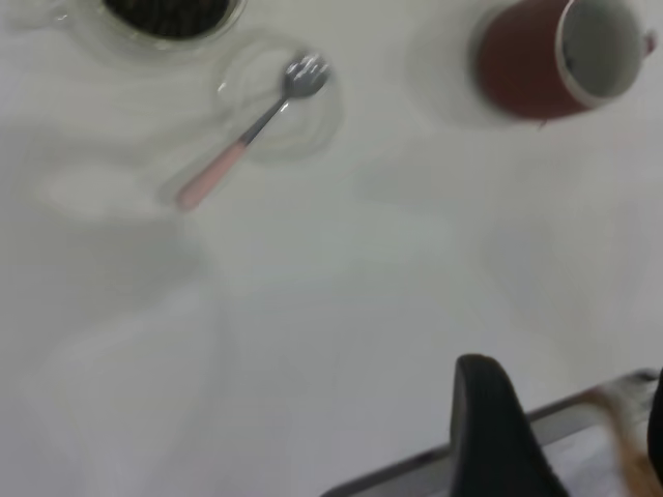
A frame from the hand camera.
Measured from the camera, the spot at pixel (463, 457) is 3.5 inches away.
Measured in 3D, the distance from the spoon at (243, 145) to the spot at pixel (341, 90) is 3.2 inches.
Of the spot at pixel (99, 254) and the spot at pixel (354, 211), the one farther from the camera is the spot at pixel (354, 211).
